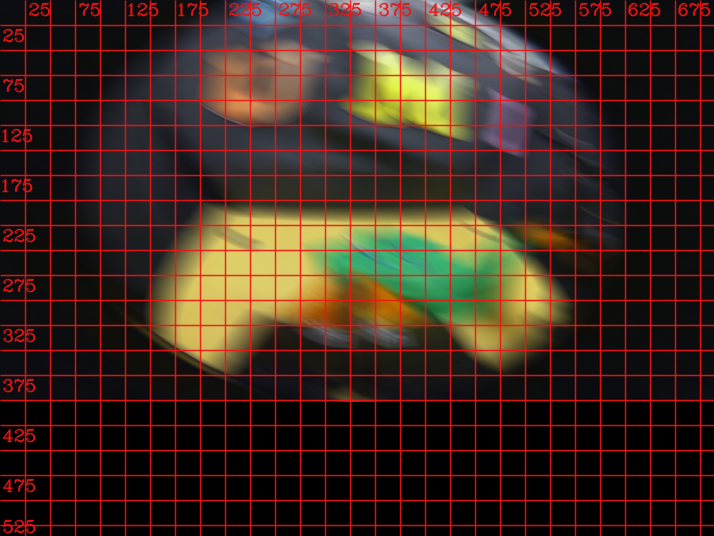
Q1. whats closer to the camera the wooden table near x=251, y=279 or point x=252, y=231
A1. The wooden table near x=251, y=279 is in front.

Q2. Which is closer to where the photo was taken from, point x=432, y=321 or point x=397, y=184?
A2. Looks like point x=432, y=321.

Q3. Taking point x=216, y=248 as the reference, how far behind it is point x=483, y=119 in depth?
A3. The gap is 10.6 centimetres.

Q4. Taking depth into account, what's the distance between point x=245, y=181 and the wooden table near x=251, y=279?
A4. It's about 31.3 centimetres.

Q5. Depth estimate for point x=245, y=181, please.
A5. Approximately 44.4 centimetres.

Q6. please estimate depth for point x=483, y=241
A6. Looks like 49.2 centimetres.

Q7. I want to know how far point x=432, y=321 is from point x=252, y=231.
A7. About 48.1 centimetres.

